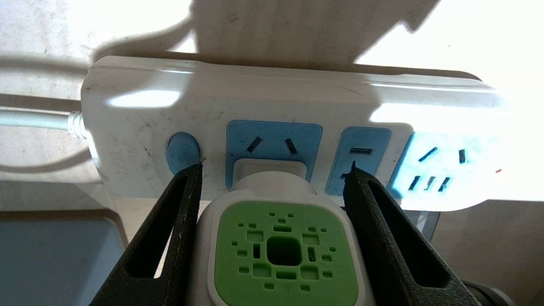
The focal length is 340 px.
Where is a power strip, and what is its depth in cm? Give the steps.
Location: (322, 119)
Opposite edges: (84, 124), (502, 146)
Apparent span = √((502 - 84)² + (146 - 124)²) = 419 px
True span ≈ 15.1 cm
Distance = focal length × true span / apparent span = 340 × 15.1 / 419 = 12.3 cm
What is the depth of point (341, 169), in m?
0.12
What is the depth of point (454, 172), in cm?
12.7
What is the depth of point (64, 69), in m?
0.15
